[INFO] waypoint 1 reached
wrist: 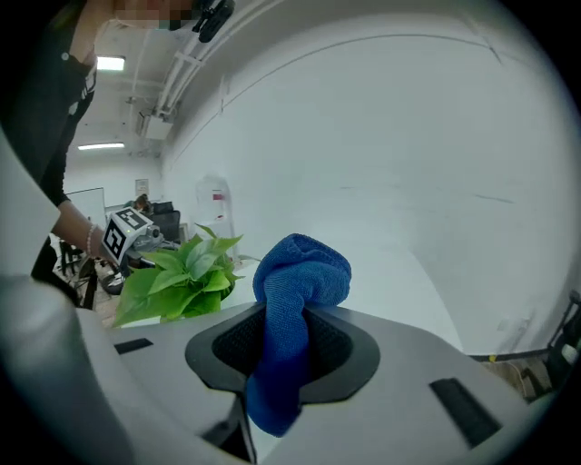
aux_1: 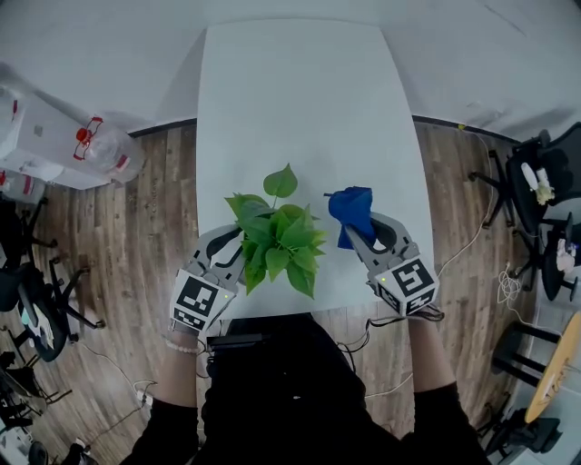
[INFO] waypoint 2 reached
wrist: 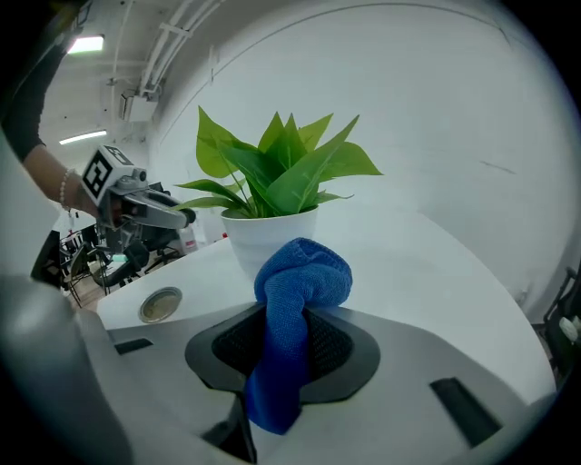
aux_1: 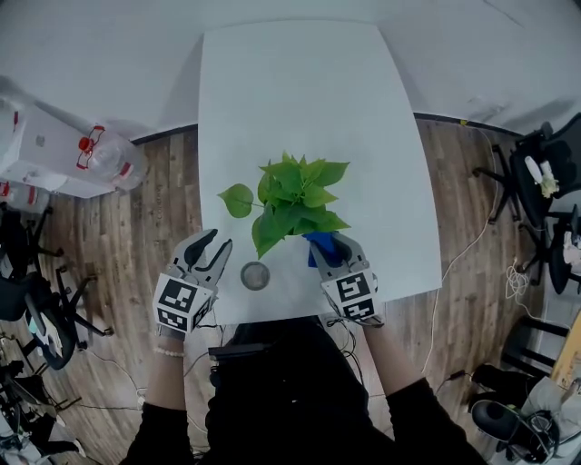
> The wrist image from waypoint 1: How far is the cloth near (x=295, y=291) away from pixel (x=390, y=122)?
The cloth near (x=295, y=291) and pixel (x=390, y=122) are 82.4 cm apart.
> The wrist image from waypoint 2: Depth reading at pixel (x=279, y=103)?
Judging by eye, pixel (x=279, y=103) is 68.6 cm from the camera.
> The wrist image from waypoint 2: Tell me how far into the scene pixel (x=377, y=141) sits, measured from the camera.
Along the camera's viewing axis, pixel (x=377, y=141) is 51.0 cm out.
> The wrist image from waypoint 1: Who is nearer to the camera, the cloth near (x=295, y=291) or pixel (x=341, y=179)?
The cloth near (x=295, y=291) and pixel (x=341, y=179) differ in depth, and the closer of them is the cloth near (x=295, y=291).
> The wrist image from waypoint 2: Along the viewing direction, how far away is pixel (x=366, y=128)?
The camera sees pixel (x=366, y=128) at a depth of 51.3 cm.
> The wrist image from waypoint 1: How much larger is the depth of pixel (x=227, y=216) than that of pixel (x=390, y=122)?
The distance from the camera to pixel (x=227, y=216) exceeds that to pixel (x=390, y=122) by 92.9 cm.
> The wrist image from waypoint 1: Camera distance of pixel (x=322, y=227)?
The camera sees pixel (x=322, y=227) at a depth of 79.1 cm.
